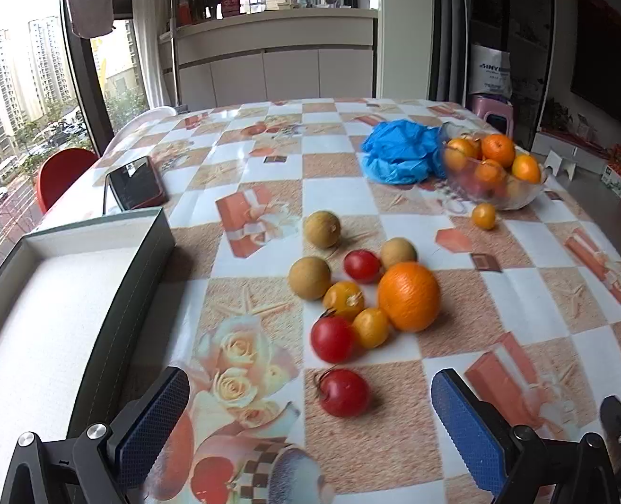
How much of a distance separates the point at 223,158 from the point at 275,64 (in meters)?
1.311

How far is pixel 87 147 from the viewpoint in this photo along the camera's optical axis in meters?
1.033

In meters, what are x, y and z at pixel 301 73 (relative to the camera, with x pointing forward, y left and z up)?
(1.351, 0.045, 0.961)

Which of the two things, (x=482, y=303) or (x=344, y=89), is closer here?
(x=482, y=303)

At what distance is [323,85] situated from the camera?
1.399 meters

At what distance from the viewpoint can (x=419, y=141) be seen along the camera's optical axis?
0.287 metres

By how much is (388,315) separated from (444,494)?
0.319 ft

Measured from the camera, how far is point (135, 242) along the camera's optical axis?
0.713 ft

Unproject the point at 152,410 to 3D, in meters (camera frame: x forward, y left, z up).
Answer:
(0.071, 0.050, -0.048)

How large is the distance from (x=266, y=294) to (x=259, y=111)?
17.83 inches

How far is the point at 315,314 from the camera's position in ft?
0.549

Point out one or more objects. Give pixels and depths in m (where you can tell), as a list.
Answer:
- glass bowl [514, 199]
- phone [135, 182]: 0.305 m
- shallow grey tray [135, 294]: 0.161 m
- lone small orange [483, 216]: 0.217 m

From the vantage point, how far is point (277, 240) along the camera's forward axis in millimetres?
219

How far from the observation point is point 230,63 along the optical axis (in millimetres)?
1279

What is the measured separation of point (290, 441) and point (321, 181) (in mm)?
232

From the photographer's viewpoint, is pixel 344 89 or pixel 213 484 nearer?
pixel 213 484

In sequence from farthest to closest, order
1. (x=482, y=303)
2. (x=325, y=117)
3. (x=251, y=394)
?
(x=325, y=117) > (x=482, y=303) > (x=251, y=394)

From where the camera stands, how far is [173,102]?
1.365 metres
